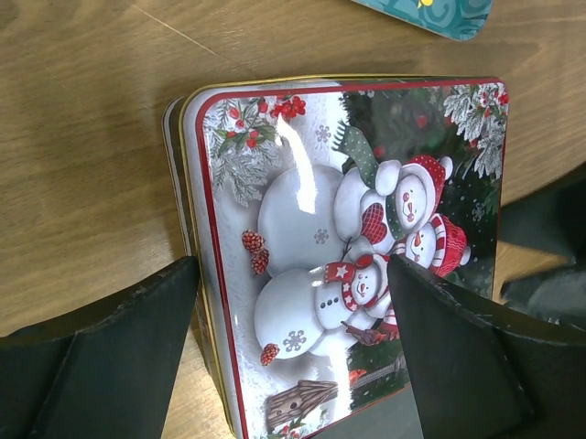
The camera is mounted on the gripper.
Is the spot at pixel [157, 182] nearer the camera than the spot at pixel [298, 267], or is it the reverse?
The spot at pixel [298, 267]

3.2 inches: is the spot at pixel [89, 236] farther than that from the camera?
Yes

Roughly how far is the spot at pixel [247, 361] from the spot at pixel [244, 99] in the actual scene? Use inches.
4.2 inches

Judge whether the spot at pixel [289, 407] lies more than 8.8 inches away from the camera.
No

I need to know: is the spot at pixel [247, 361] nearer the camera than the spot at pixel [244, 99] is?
No

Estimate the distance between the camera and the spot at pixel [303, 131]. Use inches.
5.5 inches

